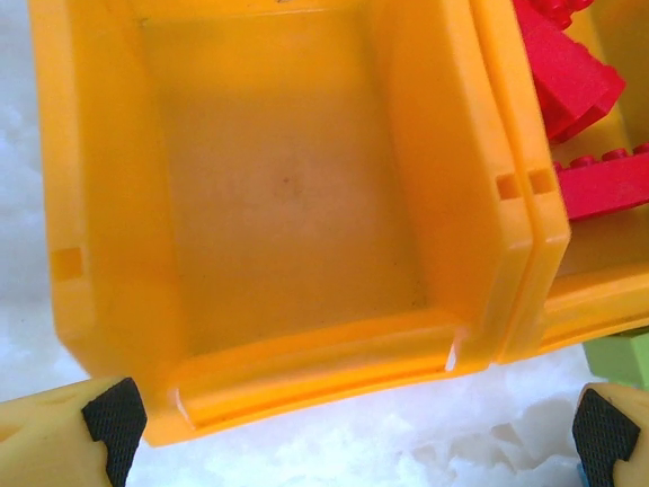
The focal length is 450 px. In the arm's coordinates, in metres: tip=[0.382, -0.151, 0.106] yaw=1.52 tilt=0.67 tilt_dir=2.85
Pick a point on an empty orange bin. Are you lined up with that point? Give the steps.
Empty orange bin: at (316, 368)
Going straight down, the gripper lands at: (327, 378)
Error right in the image ≈ -0.003 m
Error up in the image ≈ 0.003 m
Image right, in the arm's axes = (cos(yaw), sin(yaw)) = (cos(1.52), sin(1.52)) = (0.051, 0.999)
Image up, in the arm's axes = (-sin(yaw), cos(yaw)) = (-0.999, 0.051)
Move = error right × image right + error up × image up = -0.003 × (0.051, 0.999) + 0.003 × (-0.999, 0.051) = (-0.003, -0.003) m
Goal = tip + move = (0.382, -0.151) + (-0.003, -0.003) = (0.379, -0.154) m
Distance to move = √((-0.003)² + (-0.003)²) = 0.004 m
Lined up (within 0.02 m)? 0.004 < 0.02, so yes
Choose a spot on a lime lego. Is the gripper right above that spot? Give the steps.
Lime lego: at (648, 353)
Going straight down, the gripper lands at: (327, 378)
Error right in the image ≈ 0.127 m
Error up in the image ≈ 0.007 m
Image right, in the arm's axes = (cos(yaw), sin(yaw)) = (cos(1.52), sin(1.52)) = (0.051, 0.999)
Image up, in the arm's axes = (-sin(yaw), cos(yaw)) = (-0.999, 0.051)
Move = error right × image right + error up × image up = 0.127 × (0.051, 0.999) + 0.007 × (-0.999, 0.051) = (-0.001, 0.127) m
Goal = tip + move = (0.382, -0.151) + (-0.001, 0.127) = (0.381, -0.024) m
Distance to move = √((-0.001)² + 0.127²) = 0.127 m
Lined up (within 0.02 m)? 0.127 ≥ 0.02, so no
